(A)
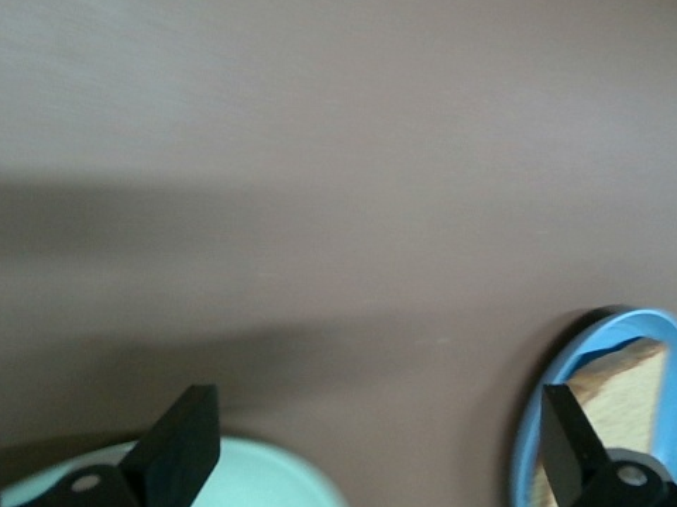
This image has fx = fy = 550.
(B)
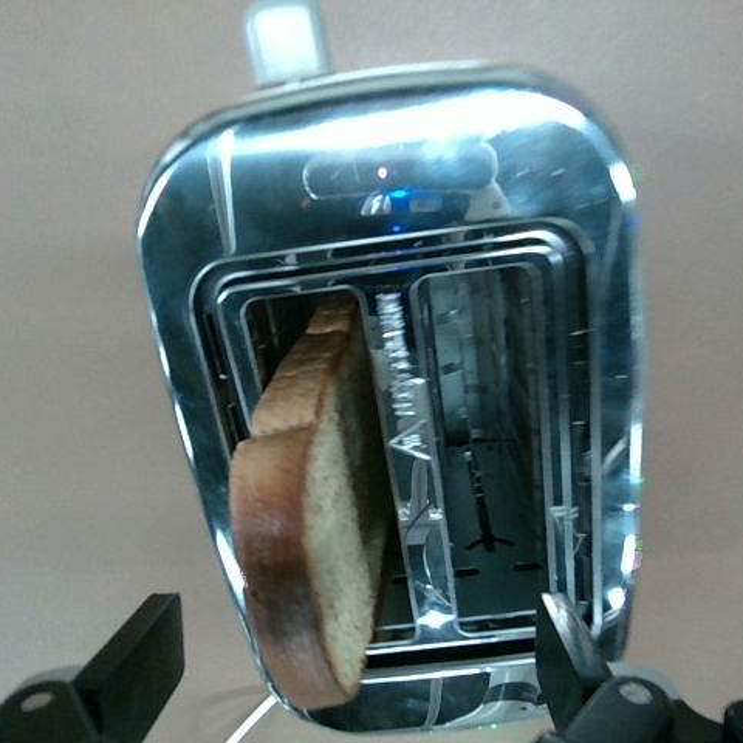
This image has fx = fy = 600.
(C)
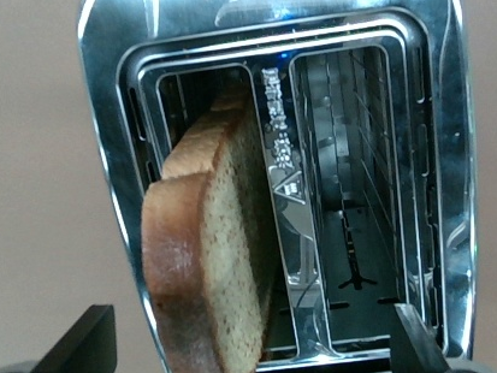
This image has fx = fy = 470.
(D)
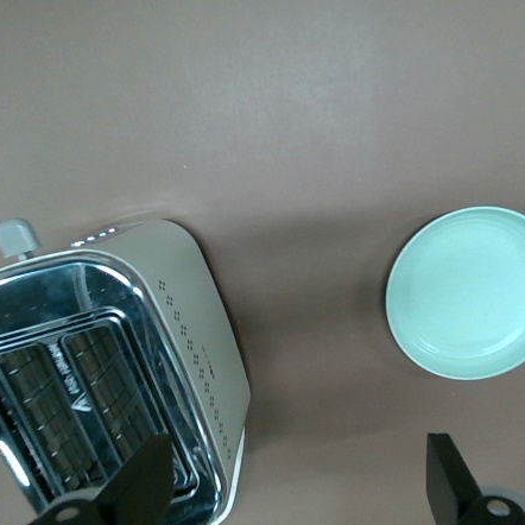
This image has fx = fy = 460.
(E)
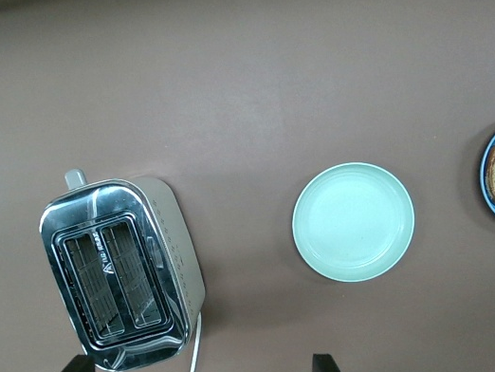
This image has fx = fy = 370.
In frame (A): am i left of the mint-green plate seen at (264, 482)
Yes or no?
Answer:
No.
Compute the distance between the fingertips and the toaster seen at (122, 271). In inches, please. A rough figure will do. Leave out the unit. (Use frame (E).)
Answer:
13
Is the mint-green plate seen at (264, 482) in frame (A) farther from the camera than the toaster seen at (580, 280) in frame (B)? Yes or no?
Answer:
Yes.
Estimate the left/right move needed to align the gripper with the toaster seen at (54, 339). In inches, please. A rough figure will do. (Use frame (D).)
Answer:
7 left
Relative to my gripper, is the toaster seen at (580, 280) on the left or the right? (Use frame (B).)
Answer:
right
